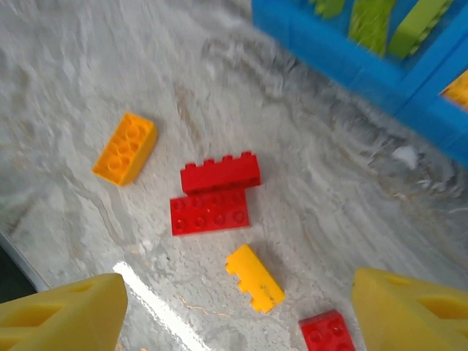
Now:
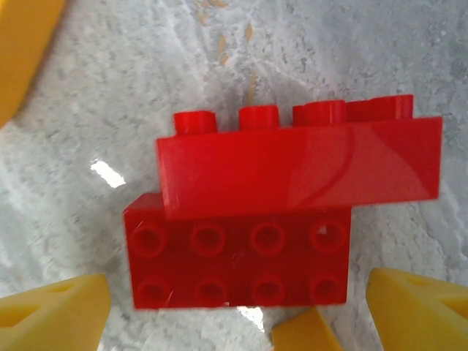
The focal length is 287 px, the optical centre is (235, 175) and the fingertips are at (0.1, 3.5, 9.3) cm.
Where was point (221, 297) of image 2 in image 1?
[203, 224]
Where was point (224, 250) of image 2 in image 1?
[202, 206]
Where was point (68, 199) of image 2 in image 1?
[148, 208]
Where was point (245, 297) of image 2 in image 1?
[211, 224]
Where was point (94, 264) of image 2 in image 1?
[156, 233]
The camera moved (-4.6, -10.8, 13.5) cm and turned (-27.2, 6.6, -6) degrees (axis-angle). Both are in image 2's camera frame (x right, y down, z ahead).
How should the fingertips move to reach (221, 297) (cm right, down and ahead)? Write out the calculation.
In image 1: (203, 224)
Lens distortion: small
With the camera's turn undone = (203, 224) rotated by (27.2, -6.6, 6) degrees = (169, 78)
Parallax in y = 78 - 297 = -219 px
Pixels from centre = 78 - 175 = -97 px
Depth = (focal length · move down - pixels from centre · move ahead) / parallax = (287 · (-10.8) - (-97) · 13.5) / (-219) = (-3099.6 - (-1309.5)) / (-219) = -1790.1 / (-219) = 8.2 cm
Right of the camera = (x - centre x) · depth / focal length = (221 - 235) · 8.2 / 287 = -0.4 cm
Down from the camera = (y - centre y) · depth / focal length = (297 - 175) · 8.2 / 287 = 3.5 cm
From the fingertips = (right, down, depth) - fingertips = (-0.4, 3.5, 8.2) - (0.1, 3.5, 9.3) = (-0.5, 0.0, -1.1) cm
Would closing now pinch that exact spot? yes
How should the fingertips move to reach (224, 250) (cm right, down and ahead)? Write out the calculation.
In image 1: (202, 206)
Lens distortion: small
With the camera's turn undone = (202, 206) rotated by (27.2, -6.6, 6) degrees = (168, 58)
Parallax in y = 58 - 250 = -192 px
Pixels from centre = 58 - 175 = -117 px
Depth = (focal length · move down - pixels from centre · move ahead) / parallax = (287 · (-10.8) - (-117) · 13.5) / (-192) = (-3099.6 - (-1579.5)) / (-192) = -1520.1 / (-192) = 7.9 cm
Right of the camera = (x - centre x) · depth / focal length = (224 - 235) · 7.9 / 287 = -0.3 cm
Down from the camera = (y - centre y) · depth / focal length = (250 - 175) · 7.9 / 287 = 2.1 cm
From the fingertips = (right, down, depth) - fingertips = (-0.3, 2.1, 7.9) - (0.1, 3.5, 9.3) = (-0.4, -1.4, -1.4) cm
Would closing now pinch that exact spot? no
